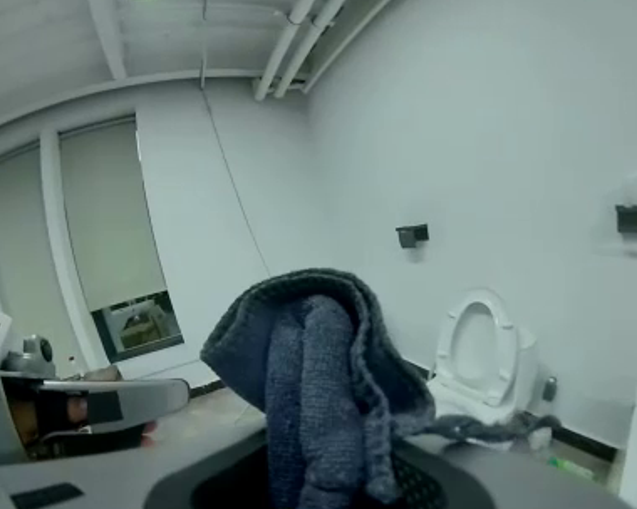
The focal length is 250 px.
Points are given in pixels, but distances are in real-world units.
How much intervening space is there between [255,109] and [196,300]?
71.44 inches

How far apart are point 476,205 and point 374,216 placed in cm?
81.5

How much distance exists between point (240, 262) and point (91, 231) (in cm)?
130.0

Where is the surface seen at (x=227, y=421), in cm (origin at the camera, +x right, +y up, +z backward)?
(-65.9, -116.3, -148.7)

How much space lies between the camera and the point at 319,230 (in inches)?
96.56

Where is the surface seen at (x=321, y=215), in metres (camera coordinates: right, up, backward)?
(0.024, 0.384, -2.466)

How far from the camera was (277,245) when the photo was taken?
2.295 m

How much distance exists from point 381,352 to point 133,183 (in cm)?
242.9

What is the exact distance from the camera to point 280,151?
2.325 m

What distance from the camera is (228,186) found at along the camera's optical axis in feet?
6.981

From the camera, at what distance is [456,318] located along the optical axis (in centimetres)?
99.5

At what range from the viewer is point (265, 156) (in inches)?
89.29

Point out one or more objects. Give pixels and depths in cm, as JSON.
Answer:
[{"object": "dark blue cloth", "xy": [312, 365], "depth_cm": 7.8}]

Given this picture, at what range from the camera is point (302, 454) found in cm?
6.5

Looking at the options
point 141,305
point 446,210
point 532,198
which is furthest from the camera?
point 141,305

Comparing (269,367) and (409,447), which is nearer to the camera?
(409,447)

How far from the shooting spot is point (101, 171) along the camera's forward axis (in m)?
1.728

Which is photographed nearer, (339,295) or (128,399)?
(339,295)
